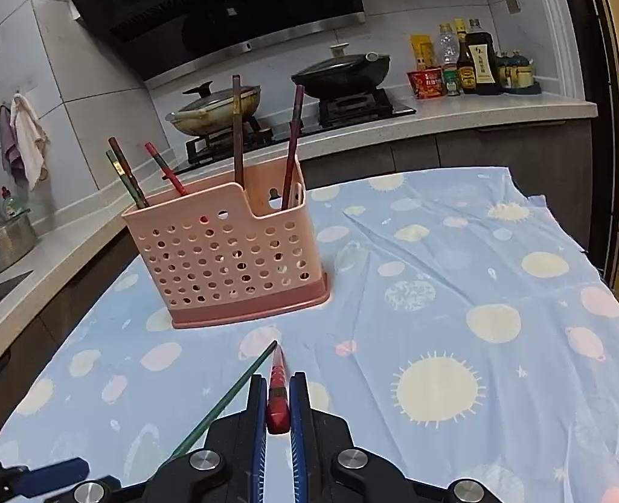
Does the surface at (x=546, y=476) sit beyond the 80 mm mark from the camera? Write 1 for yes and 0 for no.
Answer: 1
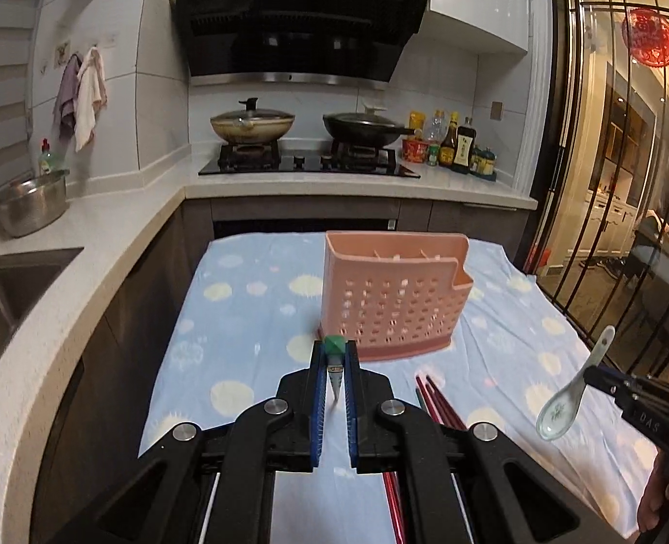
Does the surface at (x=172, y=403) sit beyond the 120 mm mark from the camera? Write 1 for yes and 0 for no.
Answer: 1
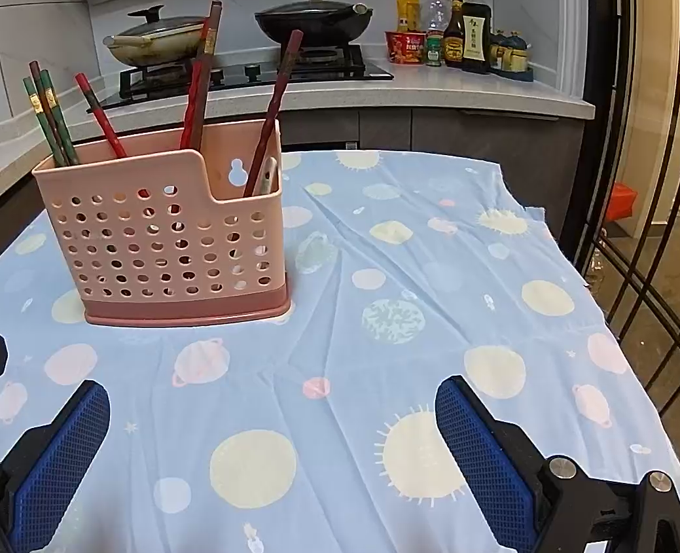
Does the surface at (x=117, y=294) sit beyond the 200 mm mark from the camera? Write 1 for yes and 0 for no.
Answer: 1
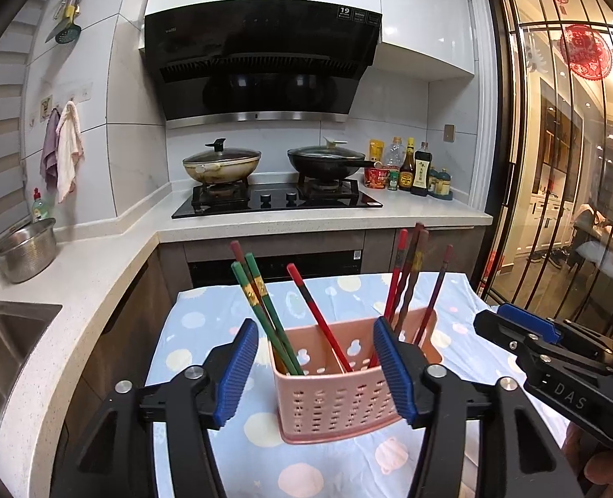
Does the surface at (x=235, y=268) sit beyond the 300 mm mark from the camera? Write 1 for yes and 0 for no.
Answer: 0
